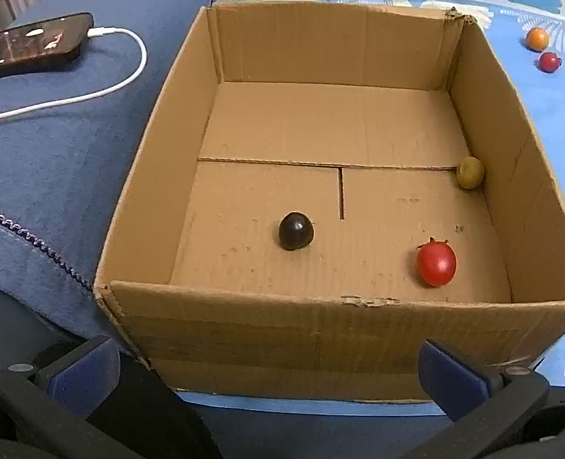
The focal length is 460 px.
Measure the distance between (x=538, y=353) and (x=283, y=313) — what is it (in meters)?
0.17

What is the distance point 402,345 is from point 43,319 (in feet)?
0.71

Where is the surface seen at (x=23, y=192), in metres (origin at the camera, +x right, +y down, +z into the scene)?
(-0.167, -0.024, 0.264)

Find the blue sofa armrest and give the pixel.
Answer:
[38, 164]

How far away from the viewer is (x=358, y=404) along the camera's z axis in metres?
0.32

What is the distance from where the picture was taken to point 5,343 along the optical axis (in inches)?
11.79

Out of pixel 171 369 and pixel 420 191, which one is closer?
pixel 171 369

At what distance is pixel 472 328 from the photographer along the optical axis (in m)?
0.23

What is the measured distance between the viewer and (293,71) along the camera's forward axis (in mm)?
489

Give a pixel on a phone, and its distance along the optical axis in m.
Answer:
(10, 52), 0.319 m

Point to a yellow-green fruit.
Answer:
(470,173)

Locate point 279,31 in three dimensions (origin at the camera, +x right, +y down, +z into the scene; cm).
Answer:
(-0.3, -20.8, 45.1)

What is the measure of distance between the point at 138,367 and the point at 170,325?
2.72 inches

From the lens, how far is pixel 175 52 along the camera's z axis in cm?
45.1

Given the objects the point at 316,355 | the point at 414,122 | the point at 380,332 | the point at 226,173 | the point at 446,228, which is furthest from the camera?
the point at 414,122

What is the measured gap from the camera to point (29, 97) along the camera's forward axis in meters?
0.30

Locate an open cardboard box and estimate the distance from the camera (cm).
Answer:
(334, 318), 23.0 cm

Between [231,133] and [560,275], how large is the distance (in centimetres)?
32.7

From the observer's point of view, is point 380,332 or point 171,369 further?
point 171,369

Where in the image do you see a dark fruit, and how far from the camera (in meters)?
(295, 231), 0.352 meters

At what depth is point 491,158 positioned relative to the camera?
37.6cm

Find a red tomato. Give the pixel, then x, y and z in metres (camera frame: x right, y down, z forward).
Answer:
(436, 264), at (0.113, 0.025, 0.323)

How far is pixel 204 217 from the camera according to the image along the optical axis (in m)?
0.39
